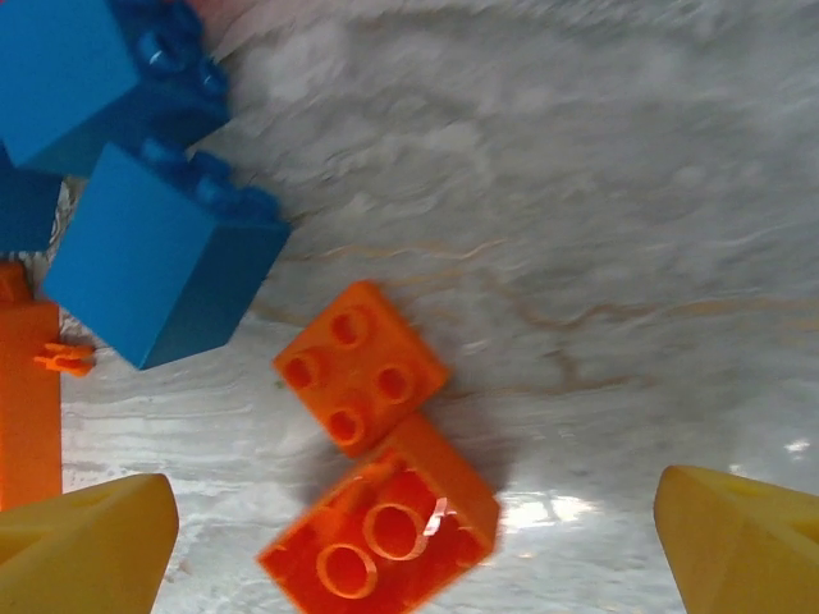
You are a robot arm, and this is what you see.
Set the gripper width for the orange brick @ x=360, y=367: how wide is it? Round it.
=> 3 cm
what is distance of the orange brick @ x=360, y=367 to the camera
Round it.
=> 12 cm
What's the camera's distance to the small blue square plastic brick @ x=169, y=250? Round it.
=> 10 cm
